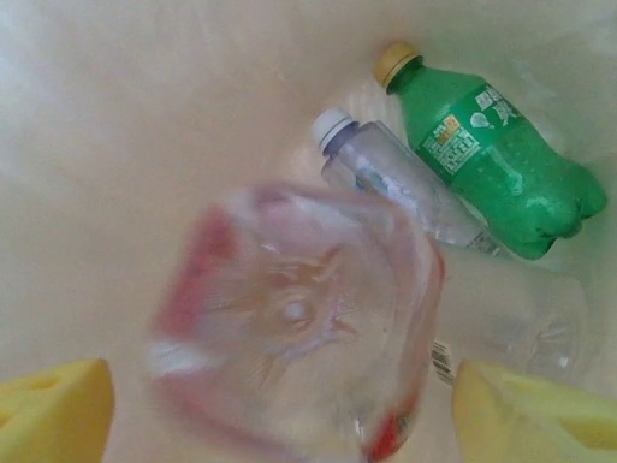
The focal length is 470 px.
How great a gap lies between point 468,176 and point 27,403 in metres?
0.266

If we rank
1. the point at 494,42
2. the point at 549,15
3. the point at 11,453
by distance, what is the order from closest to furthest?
the point at 11,453 → the point at 549,15 → the point at 494,42

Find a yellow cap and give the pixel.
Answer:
[396, 63]

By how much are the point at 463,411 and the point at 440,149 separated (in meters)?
0.219

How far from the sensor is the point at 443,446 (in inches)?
13.18

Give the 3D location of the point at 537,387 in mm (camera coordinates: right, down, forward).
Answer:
(39, 26, 83)

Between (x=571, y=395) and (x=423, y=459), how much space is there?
29.5 cm

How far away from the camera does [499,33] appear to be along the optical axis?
32.1 centimetres

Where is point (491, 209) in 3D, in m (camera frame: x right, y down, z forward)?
(0.109, -0.013, 0.290)

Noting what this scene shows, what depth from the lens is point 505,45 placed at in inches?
12.89

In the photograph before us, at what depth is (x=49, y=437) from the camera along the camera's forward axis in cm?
6.9

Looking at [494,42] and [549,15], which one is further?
[494,42]

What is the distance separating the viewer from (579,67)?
317 millimetres

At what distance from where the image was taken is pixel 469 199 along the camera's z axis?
0.300 m

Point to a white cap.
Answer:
(334, 129)

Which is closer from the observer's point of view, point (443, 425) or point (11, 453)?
point (11, 453)

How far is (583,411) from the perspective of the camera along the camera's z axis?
0.075 meters

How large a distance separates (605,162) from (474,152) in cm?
10.3

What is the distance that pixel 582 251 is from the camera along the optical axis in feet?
1.058
